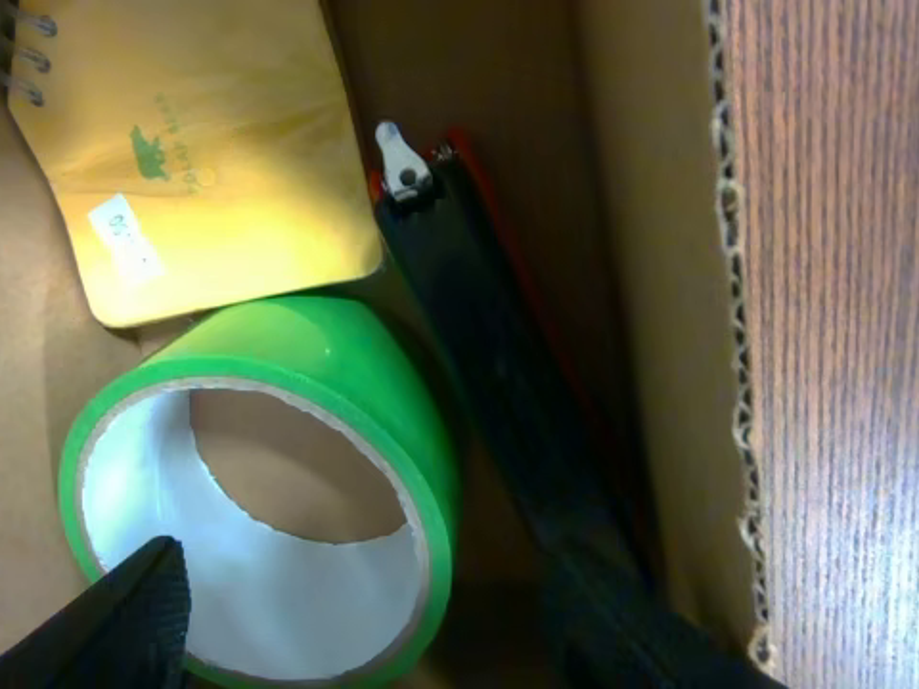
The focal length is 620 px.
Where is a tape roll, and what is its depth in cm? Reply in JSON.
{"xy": [318, 611], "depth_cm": 16.1}
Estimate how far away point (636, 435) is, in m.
0.140
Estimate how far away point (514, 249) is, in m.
0.139
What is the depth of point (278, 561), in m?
0.177
